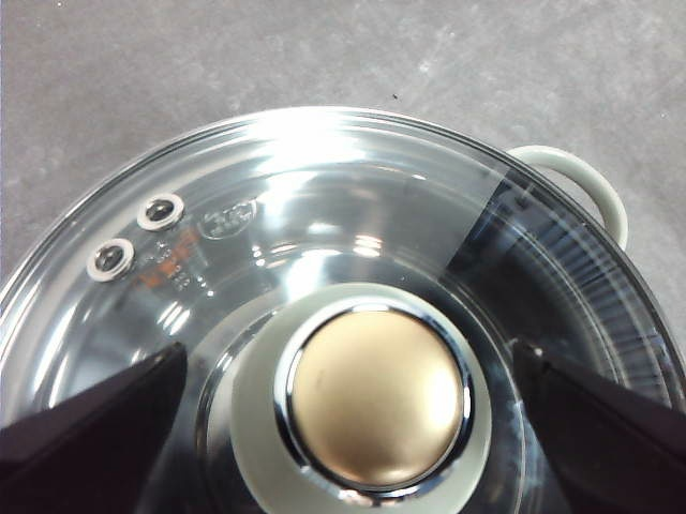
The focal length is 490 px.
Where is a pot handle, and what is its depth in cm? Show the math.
Position in the image: (561, 161)
Endpoints: (534, 146), (627, 224)
Size in pixels = sqrt((627 - 534)^2 + (224 - 146)^2) = 121 px
Actual size ≈ 5.4 cm
Depth = focal length * actual size / size in pixels = 490 * 5.4 / 121 = 21.9 cm
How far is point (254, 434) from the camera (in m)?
0.126
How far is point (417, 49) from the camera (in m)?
0.402
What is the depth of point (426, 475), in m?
0.106
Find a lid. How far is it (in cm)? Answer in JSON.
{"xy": [265, 209], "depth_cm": 20.7}
